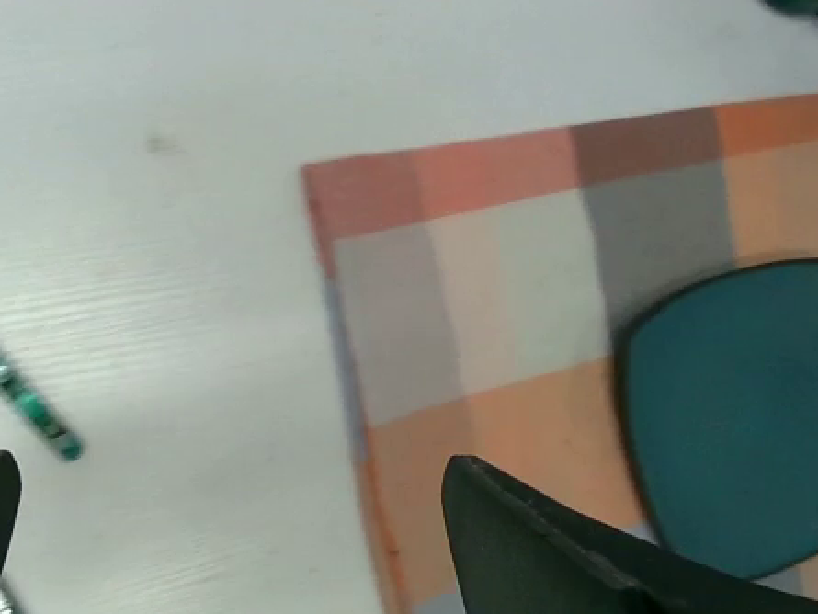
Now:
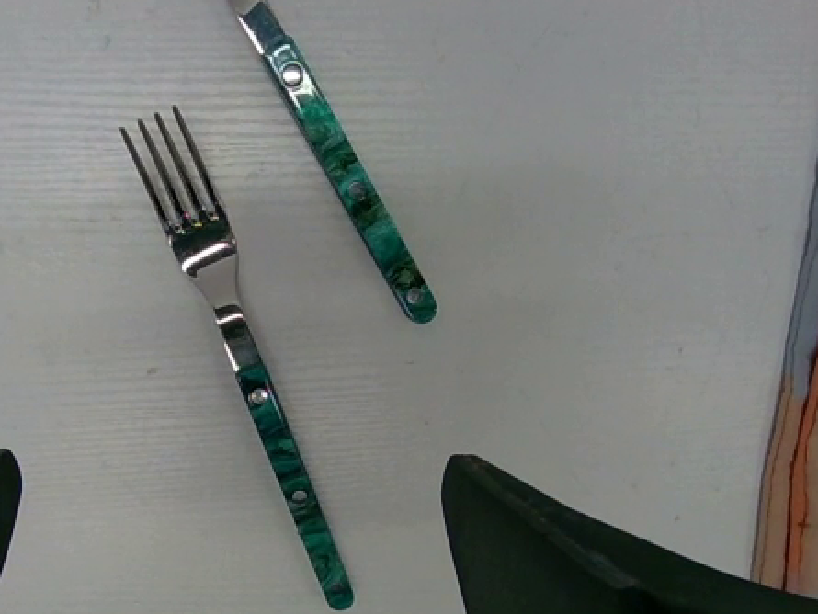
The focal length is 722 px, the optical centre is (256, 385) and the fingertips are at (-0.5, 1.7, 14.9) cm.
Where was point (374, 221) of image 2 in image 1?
[16, 394]
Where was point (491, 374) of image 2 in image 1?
[137, 489]
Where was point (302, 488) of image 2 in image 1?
[7, 607]
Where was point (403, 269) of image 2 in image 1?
[50, 423]
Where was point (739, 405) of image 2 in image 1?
[326, 476]
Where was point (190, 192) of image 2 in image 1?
out of view
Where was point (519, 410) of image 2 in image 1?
[167, 512]
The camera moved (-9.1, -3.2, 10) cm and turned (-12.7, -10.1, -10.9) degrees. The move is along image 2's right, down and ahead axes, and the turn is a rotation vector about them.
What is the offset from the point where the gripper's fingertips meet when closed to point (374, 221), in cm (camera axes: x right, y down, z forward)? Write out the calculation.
Match in image 1: (16, 394)
Lens distortion: small
Corrected for the turn = (16, 394) rotated by (12.7, 10.1, 10.9) degrees = (164, 202)
Disparity in x = 164 - 374 = -210 px
Pixels from centre = 164 - 256 = -92 px
Depth = (focal length * move right - pixels from centre * move ahead) / disparity = (722 * (-9.1) - (-92) * 10) / (-210) = (-6570.2 - (-920)) / (-210) = -5650.2 / (-210) = 26.9 cm
Right of the camera = (x - centre x) * depth / focal length = (374 - 256) * 26.9 / 722 = 4.4 cm
Down from the camera = (y - centre y) * depth / focal length = (221 - 385) * 26.9 / 722 = -6.1 cm
From the fingertips = (right, down, depth) - fingertips = (4.4, -6.1, 26.9) - (-0.5, 1.7, 14.9) = (4.9, -7.8, 12.0) cm
Between the fingers? no
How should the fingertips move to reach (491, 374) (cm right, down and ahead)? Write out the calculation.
Match in image 1: (137, 489)
Lens distortion: small
Corrected for the turn = (137, 489) rotated by (12.7, 10.1, 10.9) degrees = (263, 316)
Disparity in x = 263 - 491 = -228 px
Pixels from centre = 263 - 256 = 7 px
Depth = (focal length * move right - pixels from centre * move ahead) / disparity = (722 * (-9.1) - 7 * 10) / (-228) = (-6570.2 - 70) / (-228) = -6640.2 / (-228) = 29.1 cm
Right of the camera = (x - centre x) * depth / focal length = (491 - 256) * 29.1 / 722 = 9.5 cm
Down from the camera = (y - centre y) * depth / focal length = (374 - 385) * 29.1 / 722 = -0.4 cm
From the fingertips = (right, down, depth) - fingertips = (9.5, -0.4, 29.1) - (-0.5, 1.7, 14.9) = (10.0, -2.1, 14.2) cm
Between the fingers? no
